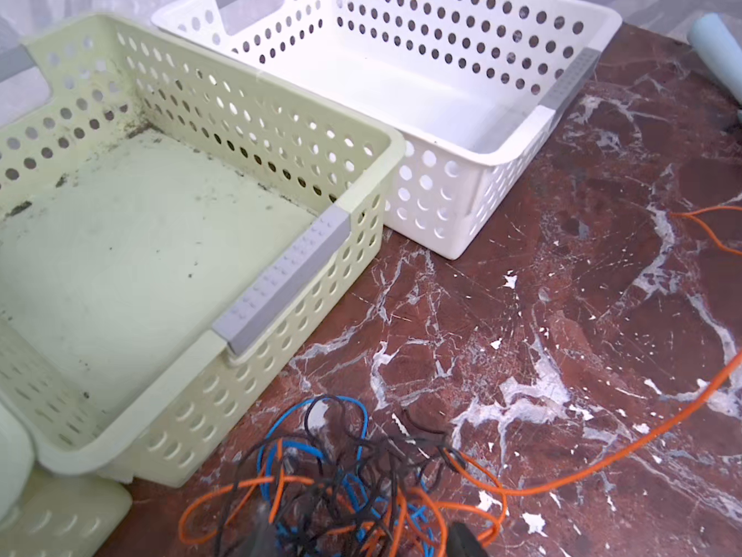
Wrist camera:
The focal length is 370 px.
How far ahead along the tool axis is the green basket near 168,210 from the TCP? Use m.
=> 0.241
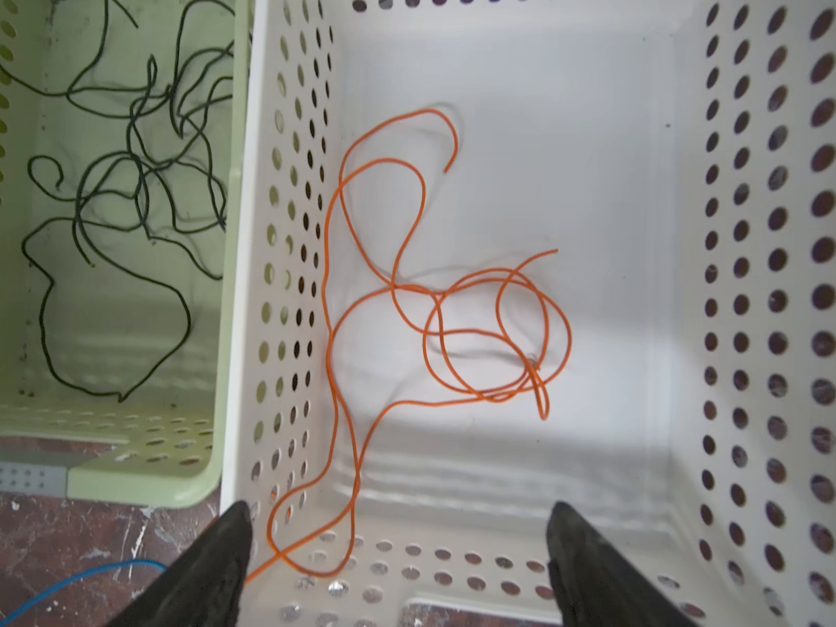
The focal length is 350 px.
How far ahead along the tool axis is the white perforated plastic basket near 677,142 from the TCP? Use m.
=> 0.143
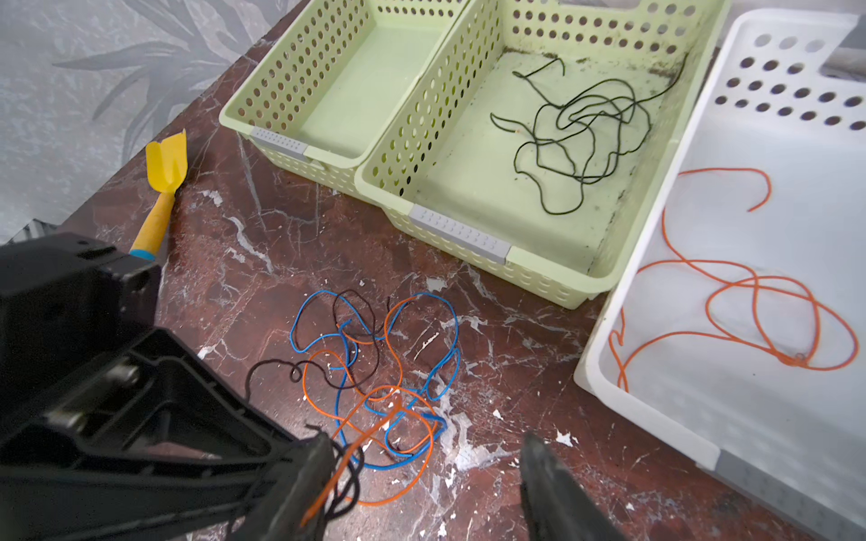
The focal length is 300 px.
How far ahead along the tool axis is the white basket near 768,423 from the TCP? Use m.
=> 0.079
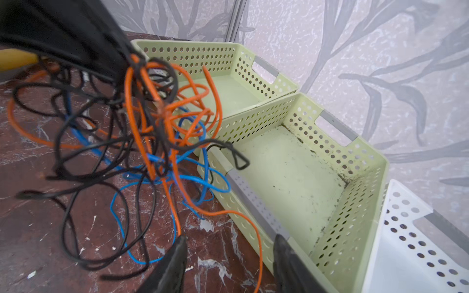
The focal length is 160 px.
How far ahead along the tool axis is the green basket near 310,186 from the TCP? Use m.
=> 0.186
